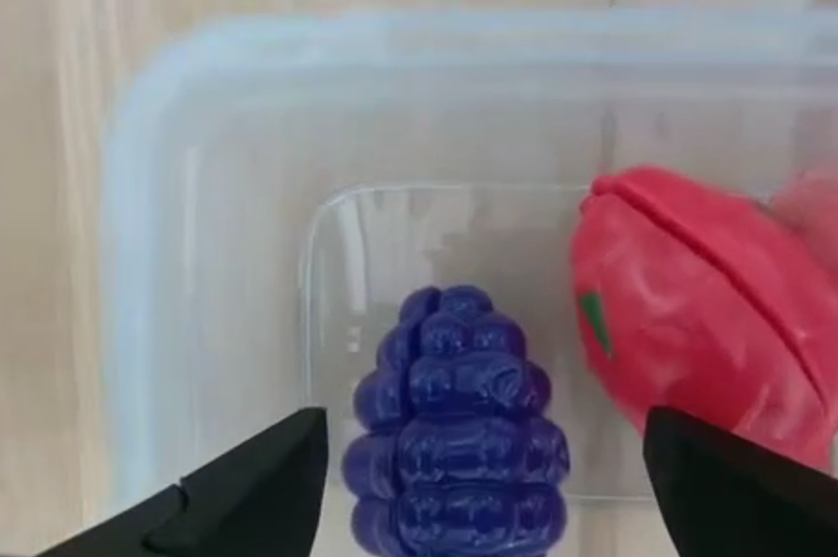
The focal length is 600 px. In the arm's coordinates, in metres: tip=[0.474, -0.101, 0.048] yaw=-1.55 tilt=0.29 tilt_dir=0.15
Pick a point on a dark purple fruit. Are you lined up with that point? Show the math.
Dark purple fruit: pixel (457, 436)
Going straight down, the gripper lands at: (491, 434)
Gap right in the picture ≈ -0.006 m
Gap up in the picture ≈ -0.001 m
Picture right, in the arm's axes = (cos(yaw), sin(yaw)) = (cos(-1.55), sin(-1.55)) = (0.021, -1.000)
Picture up, in the arm's axes = (-sin(yaw), cos(yaw)) = (1.000, 0.021)
Move = gap right × picture right + gap up × picture up = -0.006 × (0.021, -1.000) + (-0.001) × (1.000, 0.021) = (-0.001, 0.006) m
Target = tip + move = (0.474, -0.101) + (-0.001, 0.006) = (0.473, -0.095) m
Distance to move = √((-0.001)² + 0.006²) = 0.006 m
Lined up (within 0.02 m)? 0.006 < 0.02, so yes
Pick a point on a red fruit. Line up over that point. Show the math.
Red fruit: pixel (699, 314)
Going straight down, the gripper lands at: (491, 434)
Gap right in the picture ≈ 0.037 m
Gap up in the picture ≈ 0.023 m
Picture right, in the arm's axes = (cos(yaw), sin(yaw)) = (cos(-1.55), sin(-1.55)) = (0.021, -1.000)
Picture up, in the arm's axes = (-sin(yaw), cos(yaw)) = (1.000, 0.021)
Move = gap right × picture right + gap up × picture up = 0.037 × (0.021, -1.000) + 0.023 × (1.000, 0.021) = (0.024, -0.037) m
Target = tip + move = (0.474, -0.101) + (0.024, -0.037) = (0.498, -0.138) m
Distance to move = √(0.024² + (-0.037)²) = 0.044 m
Lined up already (within 0.02 m)? 0.044 ≥ 0.02, so no
